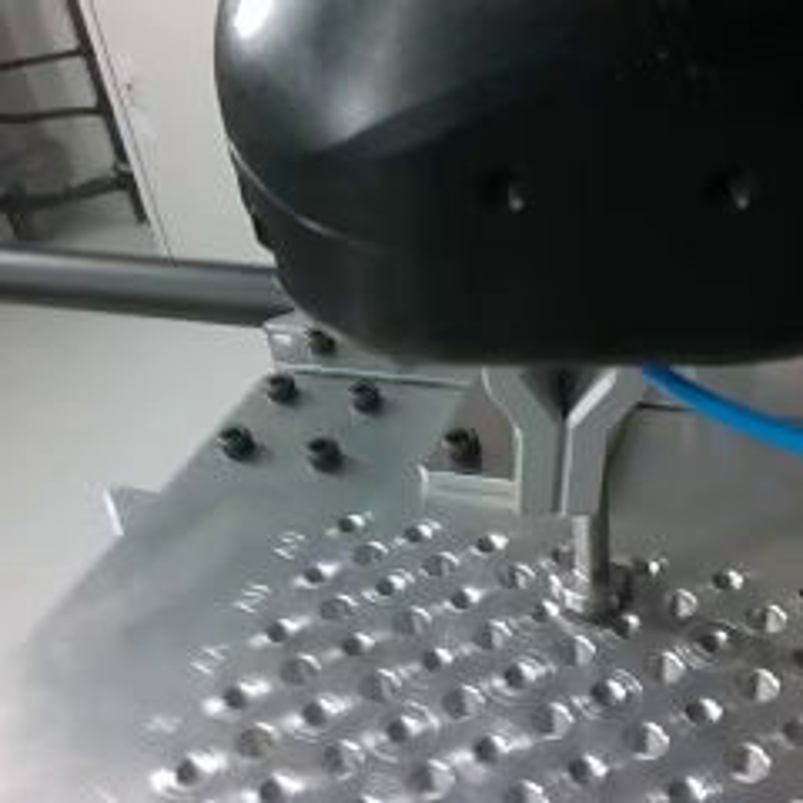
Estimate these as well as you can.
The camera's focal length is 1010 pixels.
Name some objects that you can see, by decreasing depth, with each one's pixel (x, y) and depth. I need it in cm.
1. black socket screw: [282, 389], 32.5 cm
2. black socket screw: [363, 396], 31.6 cm
3. black socket screw: [235, 443], 30.3 cm
4. black socket screw: [326, 456], 29.4 cm
5. black socket screw: [463, 450], 28.2 cm
6. small metal block: [590, 600], 23.8 cm

